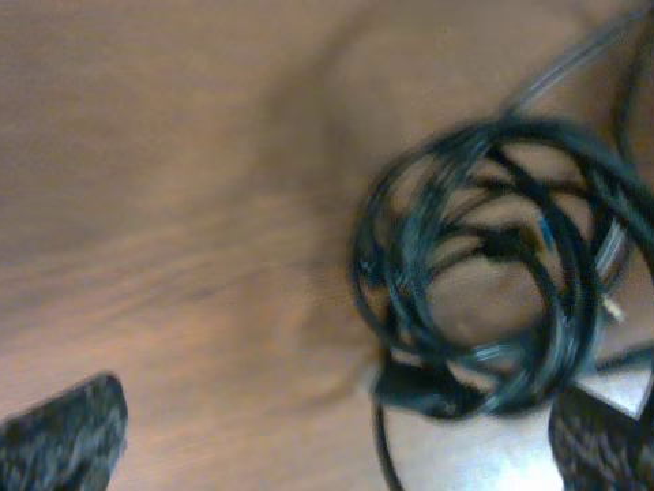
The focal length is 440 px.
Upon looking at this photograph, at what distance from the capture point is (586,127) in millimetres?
253

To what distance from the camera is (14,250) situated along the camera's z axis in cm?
20.3

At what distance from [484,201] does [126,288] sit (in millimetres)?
185

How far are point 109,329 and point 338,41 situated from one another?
0.18 m

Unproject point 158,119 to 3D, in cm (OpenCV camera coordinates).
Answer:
(-8.1, -6.1, 21.7)

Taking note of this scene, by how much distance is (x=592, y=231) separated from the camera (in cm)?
24.5

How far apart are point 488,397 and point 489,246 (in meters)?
0.07

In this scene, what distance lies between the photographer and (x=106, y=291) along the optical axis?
0.682ft

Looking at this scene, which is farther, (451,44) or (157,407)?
(451,44)

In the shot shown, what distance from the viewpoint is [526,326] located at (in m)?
0.24

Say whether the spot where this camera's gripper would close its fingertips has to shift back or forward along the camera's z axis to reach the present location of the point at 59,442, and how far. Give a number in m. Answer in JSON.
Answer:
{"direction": "back", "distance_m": 0.022}

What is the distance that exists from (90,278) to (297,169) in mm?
110

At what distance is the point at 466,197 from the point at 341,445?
14.4cm

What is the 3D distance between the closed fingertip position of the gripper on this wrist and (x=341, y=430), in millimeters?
137

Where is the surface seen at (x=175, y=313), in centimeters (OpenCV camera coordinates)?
(-7.1, 3.2, 21.2)

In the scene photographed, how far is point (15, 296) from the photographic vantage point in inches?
7.95

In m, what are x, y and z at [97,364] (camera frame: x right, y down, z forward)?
(-0.104, 0.054, 0.205)

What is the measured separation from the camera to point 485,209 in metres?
0.24

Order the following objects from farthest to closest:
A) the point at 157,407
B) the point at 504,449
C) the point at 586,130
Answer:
the point at 586,130, the point at 504,449, the point at 157,407

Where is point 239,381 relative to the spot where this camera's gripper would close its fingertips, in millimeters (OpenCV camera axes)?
(-45, 31, 119)

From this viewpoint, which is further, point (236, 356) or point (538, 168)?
point (538, 168)

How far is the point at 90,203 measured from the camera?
210mm

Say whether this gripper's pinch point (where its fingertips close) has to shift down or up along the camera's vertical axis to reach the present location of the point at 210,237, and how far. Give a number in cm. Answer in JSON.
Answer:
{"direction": "up", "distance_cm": 3.8}

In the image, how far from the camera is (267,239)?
22.1 centimetres

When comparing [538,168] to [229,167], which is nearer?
[229,167]

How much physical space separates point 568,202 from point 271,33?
18.8cm

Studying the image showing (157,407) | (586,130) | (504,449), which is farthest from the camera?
(586,130)
